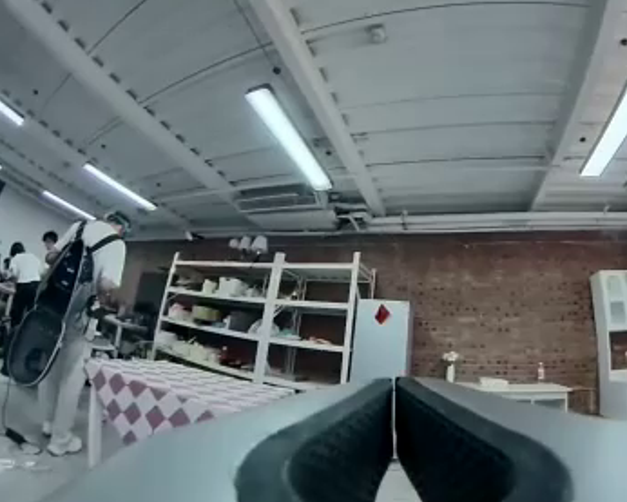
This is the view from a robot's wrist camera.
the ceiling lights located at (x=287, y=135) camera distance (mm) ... 2104
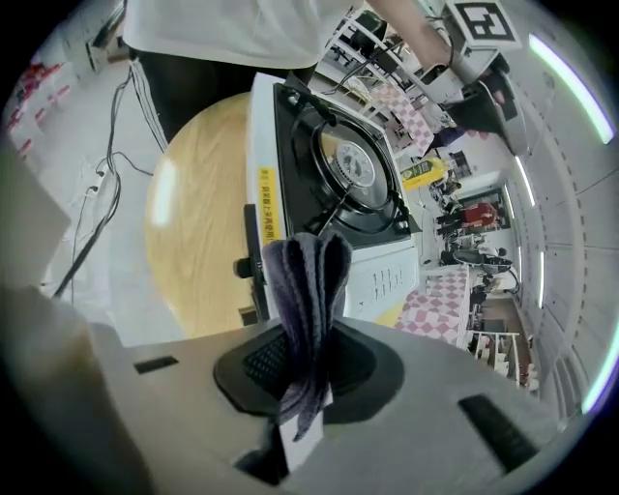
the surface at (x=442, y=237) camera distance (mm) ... 2932
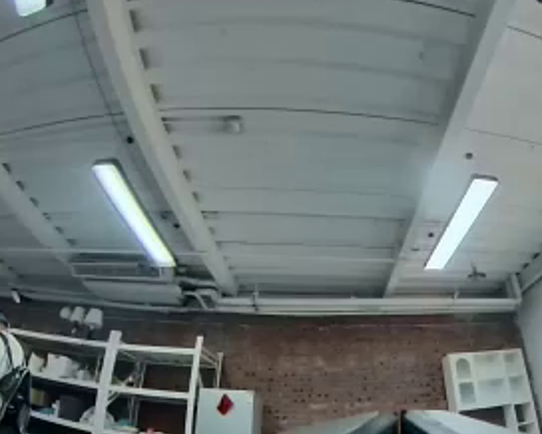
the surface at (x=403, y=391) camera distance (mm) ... 2837
